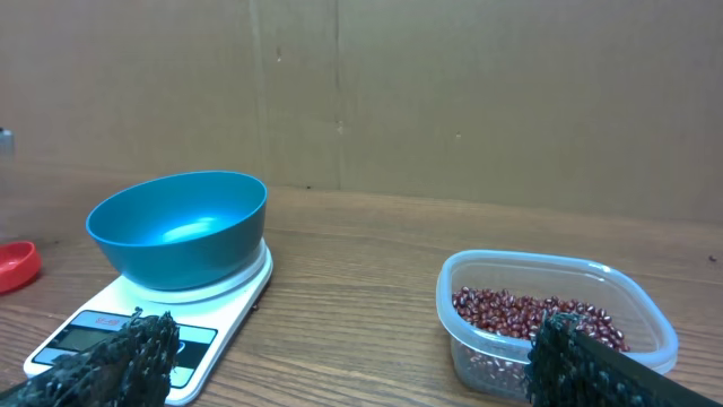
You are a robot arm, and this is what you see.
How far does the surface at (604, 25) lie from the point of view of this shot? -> 18.7 in.
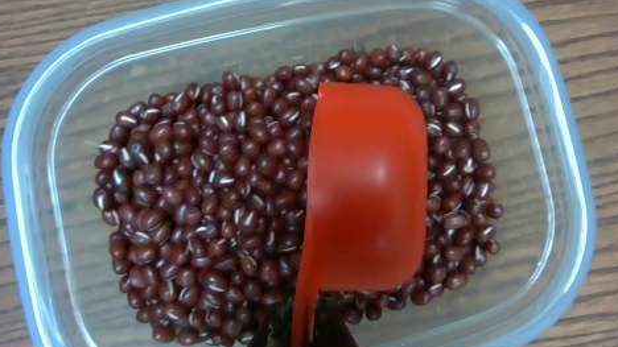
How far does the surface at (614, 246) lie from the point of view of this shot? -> 7.6 in.
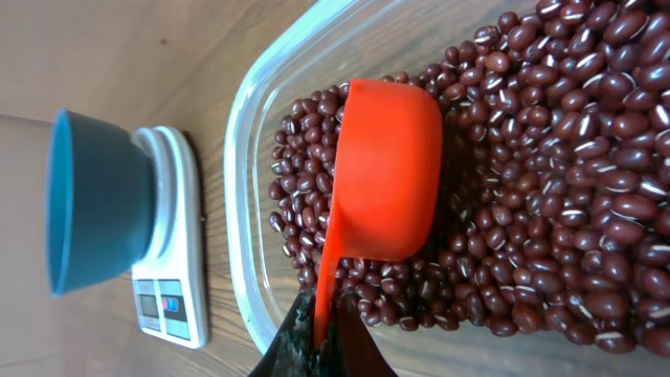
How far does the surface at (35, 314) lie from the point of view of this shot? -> 34.2 in.
